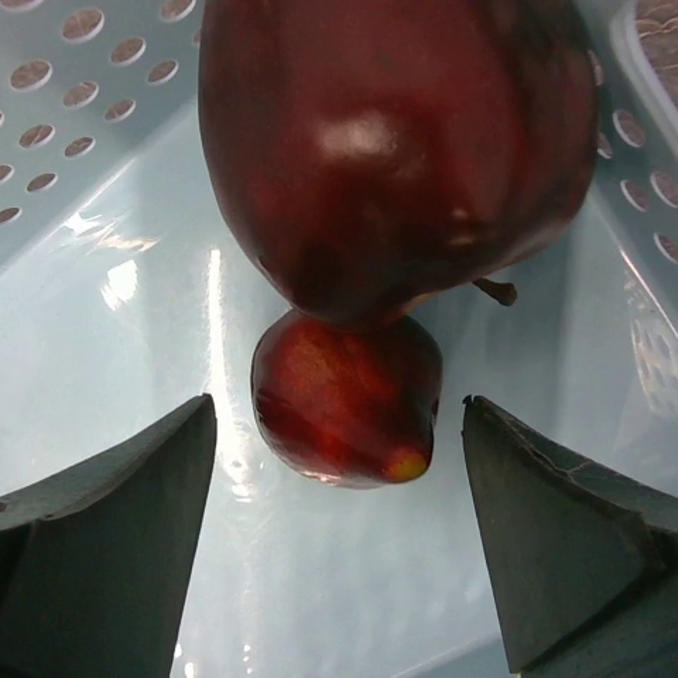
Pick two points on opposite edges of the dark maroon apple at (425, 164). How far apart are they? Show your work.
Physical size ≈ 7.2 cm
Opposite edges: (208, 164), (593, 164)
Size in pixels = 593 - 208 = 385 px
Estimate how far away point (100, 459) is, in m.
0.099
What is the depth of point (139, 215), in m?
0.164
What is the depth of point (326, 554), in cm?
18.1
